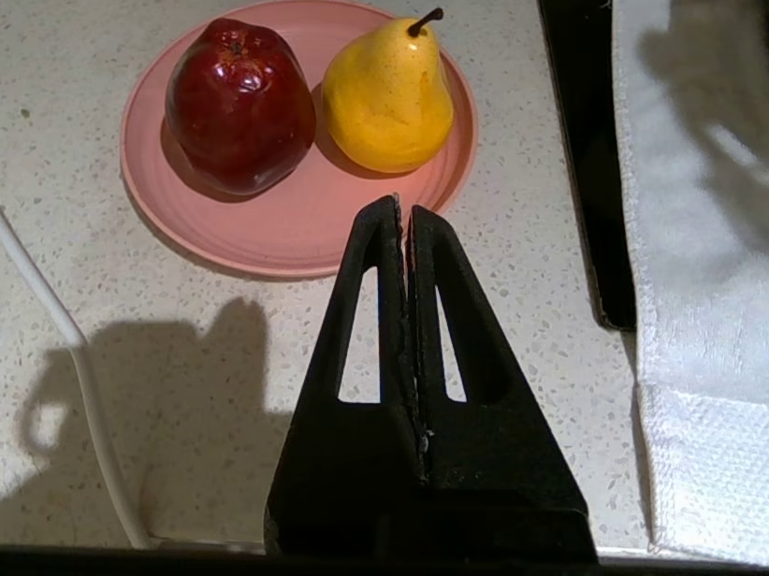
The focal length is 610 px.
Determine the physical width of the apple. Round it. 7 centimeters
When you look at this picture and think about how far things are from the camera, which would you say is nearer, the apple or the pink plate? the apple
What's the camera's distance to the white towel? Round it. 30 centimeters
